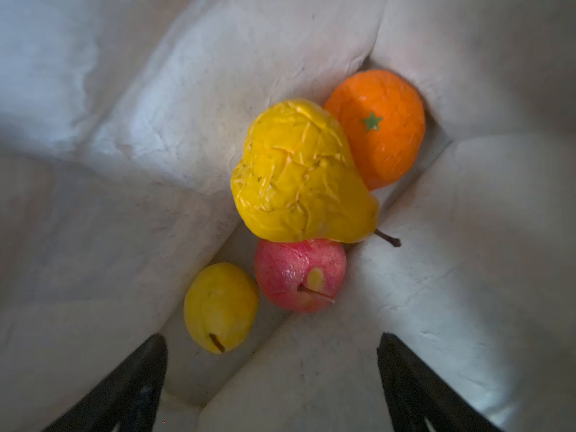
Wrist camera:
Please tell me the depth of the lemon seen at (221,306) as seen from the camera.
~164 mm

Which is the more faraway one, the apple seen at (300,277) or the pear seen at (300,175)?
The apple

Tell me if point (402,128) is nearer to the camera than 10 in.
Yes

